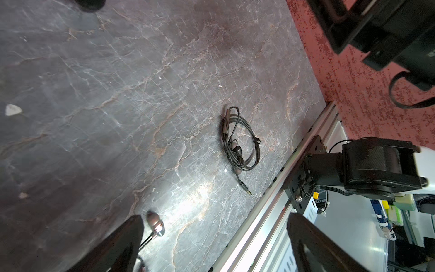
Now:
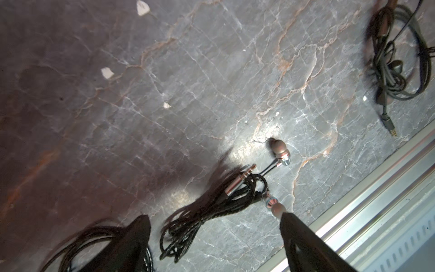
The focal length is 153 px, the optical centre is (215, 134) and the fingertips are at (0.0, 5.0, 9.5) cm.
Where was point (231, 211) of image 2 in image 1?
out of view
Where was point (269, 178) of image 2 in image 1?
[147, 251]
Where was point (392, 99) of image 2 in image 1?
[240, 170]
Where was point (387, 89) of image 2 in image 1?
[234, 164]
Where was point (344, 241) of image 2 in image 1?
out of view
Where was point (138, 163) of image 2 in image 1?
out of view
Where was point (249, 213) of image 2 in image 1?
out of view
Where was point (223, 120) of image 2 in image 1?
[95, 202]
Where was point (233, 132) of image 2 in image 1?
[107, 211]
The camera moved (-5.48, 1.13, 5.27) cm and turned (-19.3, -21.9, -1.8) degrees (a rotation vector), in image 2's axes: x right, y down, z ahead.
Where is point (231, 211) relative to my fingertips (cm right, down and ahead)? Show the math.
In image 1: out of view, so can't triangulate
Depth by eye: about 13.4 cm
Right of the camera: about 1.4 cm
Down from the camera: about 6.3 cm
From the fingertips = (right, down, depth) - fingertips = (1.4, 6.3, 13.4) - (0.0, 5.0, 9.5) = (1.4, 1.3, 3.9) cm
Between the fingers? no
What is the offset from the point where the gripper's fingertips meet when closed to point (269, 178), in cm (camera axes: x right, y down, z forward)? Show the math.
In image 1: (147, 251)
Lens distortion: small
With the camera's turn undone = (147, 251) rotated by (19.3, 21.9, 1.8) degrees = (213, 177)
Shift in x = 213 - 269 = -56 px
Pixels from centre = 213 - 215 = -2 px
Depth = (focal length * move right - pixels from centre * move ahead) / shift = (153 * (-5.48) - (-2) * 5.27) / (-56) = (-838.44 - (-10.54)) / (-56) = -827.9 / (-56) = 14.8 cm
Right of the camera: about 5.2 cm
Down from the camera: about 3.9 cm
From the fingertips = (right, down, depth) - fingertips = (5.2, 3.9, 14.8) - (0.0, 5.0, 9.5) = (5.2, -1.1, 5.3) cm
Between the fingers? no
